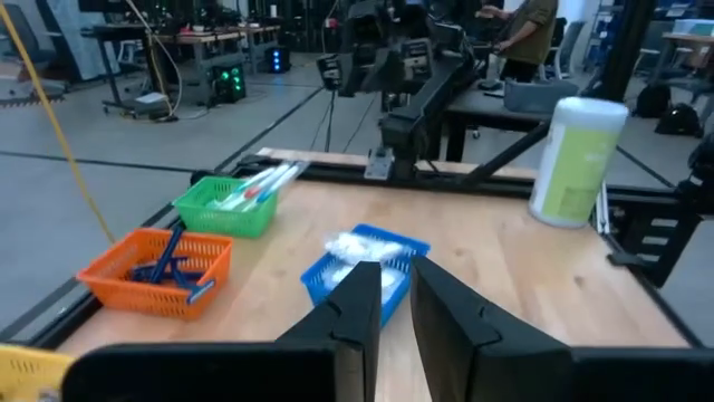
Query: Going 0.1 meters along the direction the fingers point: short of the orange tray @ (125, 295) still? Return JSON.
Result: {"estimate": true}
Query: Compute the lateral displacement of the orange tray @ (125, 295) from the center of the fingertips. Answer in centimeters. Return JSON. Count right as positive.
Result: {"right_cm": -28.7}
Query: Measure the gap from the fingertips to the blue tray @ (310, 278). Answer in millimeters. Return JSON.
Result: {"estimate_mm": 344}
